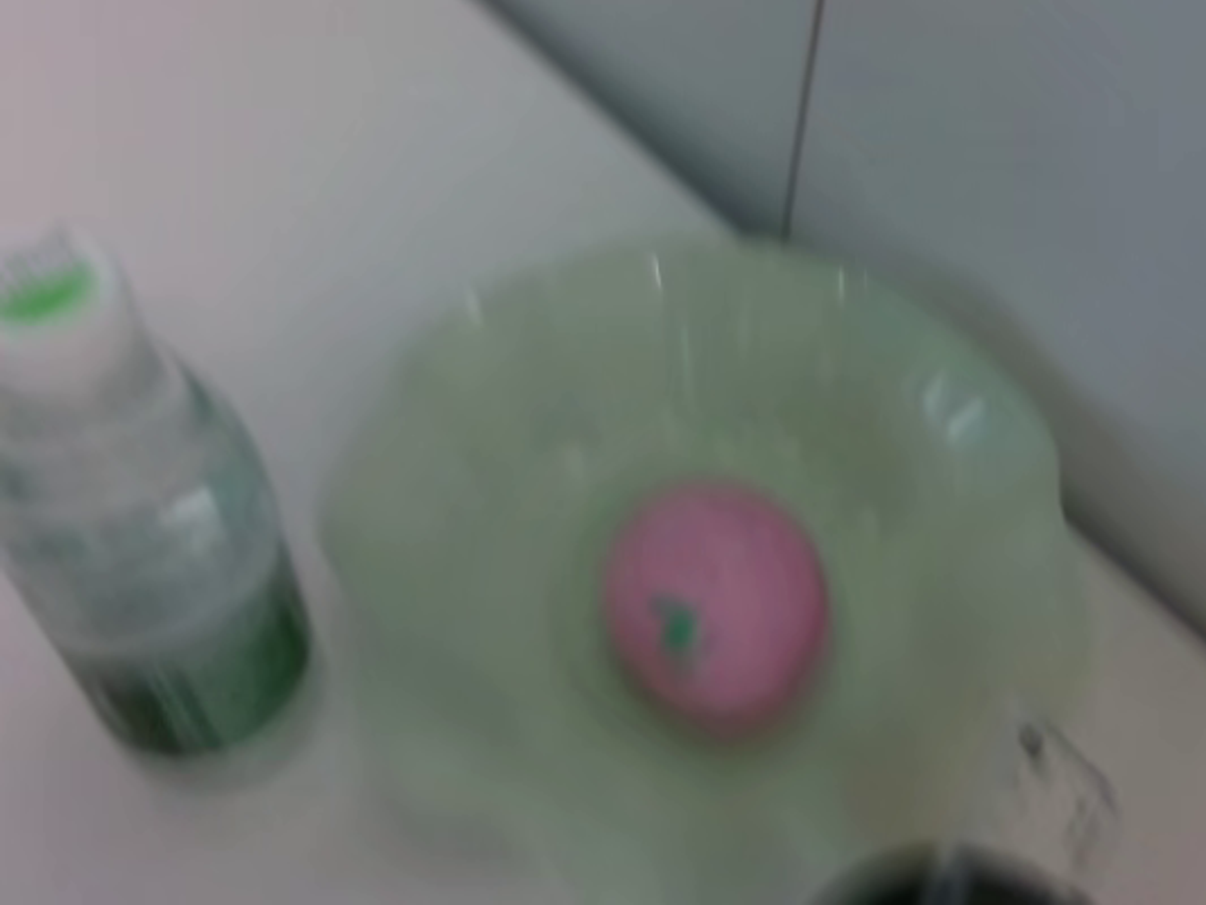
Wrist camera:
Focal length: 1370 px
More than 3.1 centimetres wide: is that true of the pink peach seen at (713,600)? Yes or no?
yes
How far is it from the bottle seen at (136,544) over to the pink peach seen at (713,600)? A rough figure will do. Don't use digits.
fifteen centimetres
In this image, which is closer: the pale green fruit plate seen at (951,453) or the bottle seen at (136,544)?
the bottle
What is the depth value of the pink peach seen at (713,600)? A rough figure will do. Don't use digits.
thirty-eight centimetres
